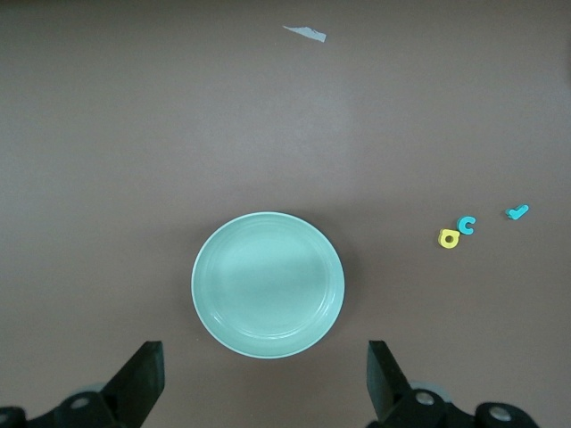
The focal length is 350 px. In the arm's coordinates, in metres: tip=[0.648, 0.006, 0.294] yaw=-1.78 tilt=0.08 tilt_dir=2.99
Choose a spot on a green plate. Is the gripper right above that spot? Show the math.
Green plate: pixel (268, 287)
Spot straight below the gripper: (279, 228)
Gap right in the image ≈ -0.017 m
Gap up in the image ≈ -0.080 m
Image right, in the arm's axes = (cos(yaw), sin(yaw)) = (cos(-1.78), sin(-1.78)) = (-0.208, -0.978)
Image up, in the arm's axes = (-sin(yaw), cos(yaw)) = (0.978, -0.208)
Move = gap right × image right + gap up × image up = -0.017 × (-0.208, -0.978) + (-0.080) × (0.978, -0.208) = (-0.075, 0.033) m
New position = tip + move = (0.648, 0.006) + (-0.075, 0.033) = (0.573, 0.039) m
Length of the move = √((-0.075)² + 0.033²) = 0.082 m
Lined up (within 0.02 m)? 0.082 ≥ 0.02, so no
